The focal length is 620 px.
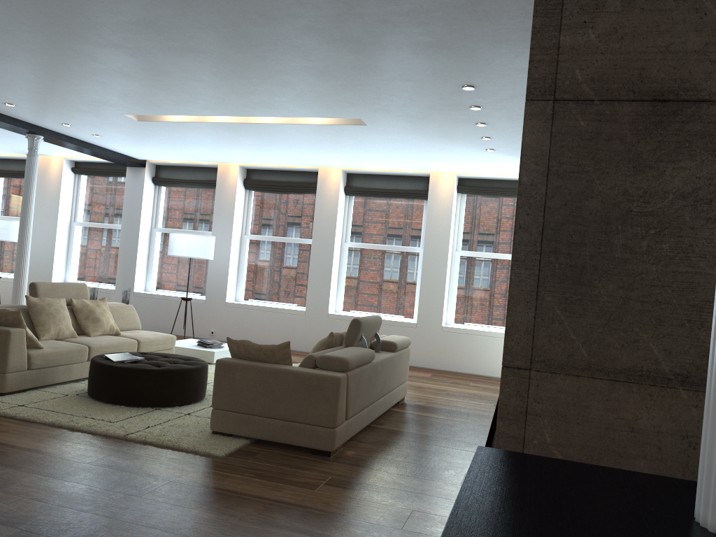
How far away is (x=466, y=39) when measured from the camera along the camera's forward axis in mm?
4256

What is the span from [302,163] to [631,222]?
25.8 feet

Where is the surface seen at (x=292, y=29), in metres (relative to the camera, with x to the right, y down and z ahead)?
(-0.46, -1.68, 4.35)

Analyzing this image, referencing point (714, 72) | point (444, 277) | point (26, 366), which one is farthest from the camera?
point (444, 277)

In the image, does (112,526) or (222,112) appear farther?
(222,112)

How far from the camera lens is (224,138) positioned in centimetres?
838

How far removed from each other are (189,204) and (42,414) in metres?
6.83

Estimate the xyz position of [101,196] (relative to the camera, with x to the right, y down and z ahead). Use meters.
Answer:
(-4.85, -1.37, 11.73)

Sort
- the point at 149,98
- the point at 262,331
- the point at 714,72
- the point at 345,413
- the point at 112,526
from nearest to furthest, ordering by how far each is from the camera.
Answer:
the point at 714,72, the point at 112,526, the point at 345,413, the point at 149,98, the point at 262,331

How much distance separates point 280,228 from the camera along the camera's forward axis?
10668 millimetres

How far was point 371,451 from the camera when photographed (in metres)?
4.69

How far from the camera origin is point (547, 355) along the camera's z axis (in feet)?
7.50

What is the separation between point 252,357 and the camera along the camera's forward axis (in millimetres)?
4728

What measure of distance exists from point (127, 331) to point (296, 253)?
3597 millimetres

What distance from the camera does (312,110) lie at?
6510mm

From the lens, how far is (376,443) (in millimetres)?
4926

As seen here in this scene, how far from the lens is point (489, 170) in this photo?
352 inches

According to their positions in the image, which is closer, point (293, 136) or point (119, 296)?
point (293, 136)

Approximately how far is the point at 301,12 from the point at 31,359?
3.82m

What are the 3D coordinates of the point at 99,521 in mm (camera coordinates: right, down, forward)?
(-1262, 1238, 3028)

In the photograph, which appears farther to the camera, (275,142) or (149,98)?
(275,142)

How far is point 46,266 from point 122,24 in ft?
27.3

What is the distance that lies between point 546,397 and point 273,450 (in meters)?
2.69
